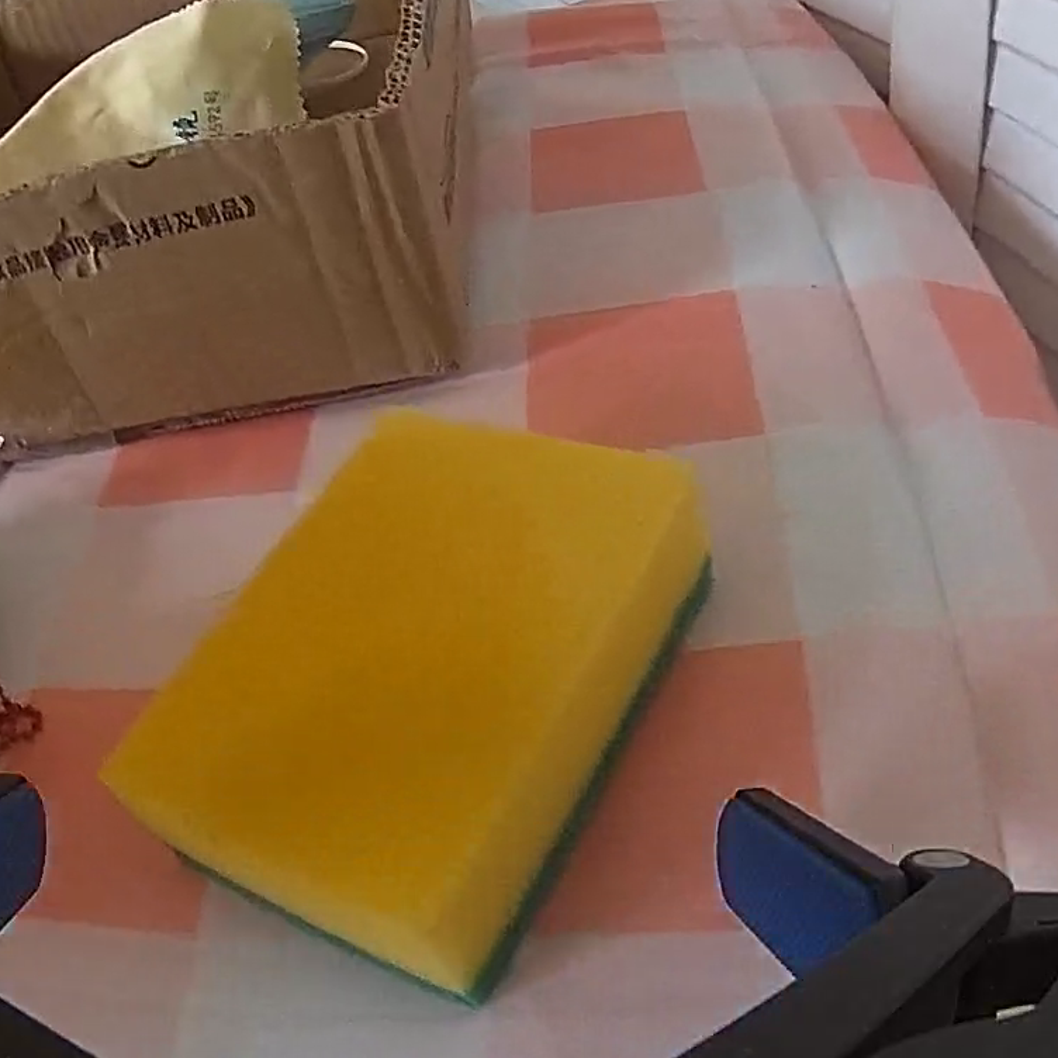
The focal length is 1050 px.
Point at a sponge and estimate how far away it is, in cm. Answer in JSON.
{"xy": [393, 729], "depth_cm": 15.2}
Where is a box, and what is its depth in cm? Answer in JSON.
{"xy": [283, 266], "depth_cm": 23.6}
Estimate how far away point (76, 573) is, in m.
0.255
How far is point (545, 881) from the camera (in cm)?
16.3
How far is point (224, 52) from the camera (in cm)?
29.8
